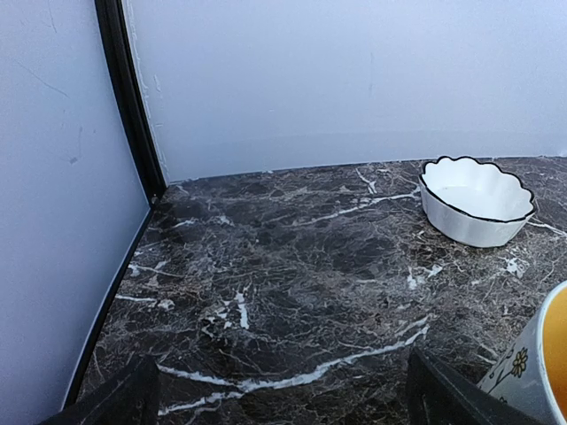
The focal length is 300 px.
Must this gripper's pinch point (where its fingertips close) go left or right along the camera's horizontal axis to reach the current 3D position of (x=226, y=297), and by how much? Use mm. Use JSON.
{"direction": "left", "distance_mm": 46}

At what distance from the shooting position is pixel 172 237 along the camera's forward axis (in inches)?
13.23

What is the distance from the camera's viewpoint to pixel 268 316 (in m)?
0.236

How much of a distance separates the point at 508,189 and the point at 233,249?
33.1 cm

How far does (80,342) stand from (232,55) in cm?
40.6

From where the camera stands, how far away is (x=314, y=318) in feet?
0.753

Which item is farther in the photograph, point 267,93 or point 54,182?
point 267,93

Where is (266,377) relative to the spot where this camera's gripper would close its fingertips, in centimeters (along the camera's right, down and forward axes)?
(-0.9, 6.0, 9.8)

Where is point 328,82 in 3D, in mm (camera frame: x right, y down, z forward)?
(74, -188, 405)

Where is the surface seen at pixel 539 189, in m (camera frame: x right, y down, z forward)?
(0.398, -0.037, 0.338)

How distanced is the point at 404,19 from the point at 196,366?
1.584 feet

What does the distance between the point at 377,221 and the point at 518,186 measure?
0.184 meters

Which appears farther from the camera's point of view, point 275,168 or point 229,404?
point 275,168

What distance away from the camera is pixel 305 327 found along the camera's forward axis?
22.3cm

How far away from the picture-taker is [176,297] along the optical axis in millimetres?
261

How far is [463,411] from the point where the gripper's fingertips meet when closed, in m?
0.058

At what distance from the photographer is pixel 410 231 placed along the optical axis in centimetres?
30.3

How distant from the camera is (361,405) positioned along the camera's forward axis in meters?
0.165

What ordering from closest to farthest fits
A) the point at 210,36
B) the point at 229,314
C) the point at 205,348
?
the point at 205,348, the point at 229,314, the point at 210,36

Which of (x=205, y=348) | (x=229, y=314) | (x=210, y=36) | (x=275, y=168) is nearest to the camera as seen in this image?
(x=205, y=348)

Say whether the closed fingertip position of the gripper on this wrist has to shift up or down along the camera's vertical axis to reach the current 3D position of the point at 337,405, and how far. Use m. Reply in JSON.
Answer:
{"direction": "down", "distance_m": 0.070}

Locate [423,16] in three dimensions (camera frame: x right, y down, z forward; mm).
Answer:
(213, -287, 342)

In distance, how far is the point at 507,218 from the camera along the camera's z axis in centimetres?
27.6

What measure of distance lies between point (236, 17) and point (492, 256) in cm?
42.6

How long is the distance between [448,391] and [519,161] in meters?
0.535

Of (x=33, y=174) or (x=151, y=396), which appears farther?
(x=33, y=174)

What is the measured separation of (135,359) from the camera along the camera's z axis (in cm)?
20.6
